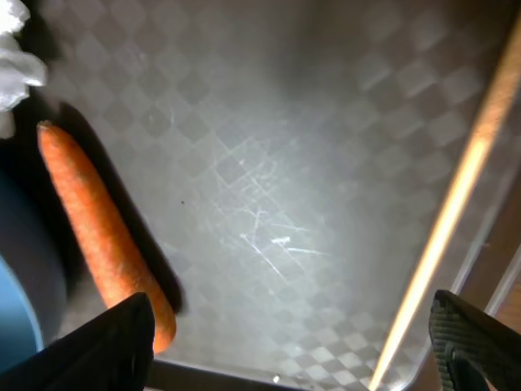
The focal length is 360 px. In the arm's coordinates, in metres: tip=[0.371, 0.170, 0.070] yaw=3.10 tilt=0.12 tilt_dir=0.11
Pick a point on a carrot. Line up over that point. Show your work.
Carrot: at (119, 270)
Spot straight below the gripper: (305, 192)
Gap right in the image ≈ -0.090 m
Gap up in the image ≈ -0.041 m
Image right, in the arm's axes = (cos(yaw), sin(yaw)) = (cos(3.10), sin(3.10)) = (-0.999, 0.042)
Image up, in the arm's axes = (-sin(yaw), cos(yaw)) = (-0.042, -0.999)
Move = gap right * image right + gap up * image up = -0.090 * (-0.999, 0.042) + (-0.041) * (-0.042, -0.999) = (0.092, 0.037) m
Target = tip + move = (0.371, 0.170) + (0.092, 0.037) = (0.463, 0.207) m
Distance to move = sqrt(0.092^2 + 0.037^2) = 0.099 m
Lined up to begin with (within 0.02 m)? 0.099 >= 0.02, so no
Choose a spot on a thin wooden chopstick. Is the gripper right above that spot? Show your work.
Thin wooden chopstick: at (468, 164)
Spot straight below the gripper: (305, 192)
Gap right in the image ≈ 0.068 m
Gap up in the image ≈ 0.019 m
Image right, in the arm's axes = (cos(yaw), sin(yaw)) = (cos(3.10), sin(3.10)) = (-0.999, 0.042)
Image up, in the arm's axes = (-sin(yaw), cos(yaw)) = (-0.042, -0.999)
Move = gap right * image right + gap up * image up = 0.068 * (-0.999, 0.042) + 0.019 * (-0.042, -0.999) = (-0.069, -0.016) m
Target = tip + move = (0.371, 0.170) + (-0.069, -0.016) = (0.302, 0.154) m
Distance to move = sqrt((-0.069)^2 + (-0.016)^2) = 0.071 m
Lined up (within 0.02 m)? 0.071 >= 0.02, so no
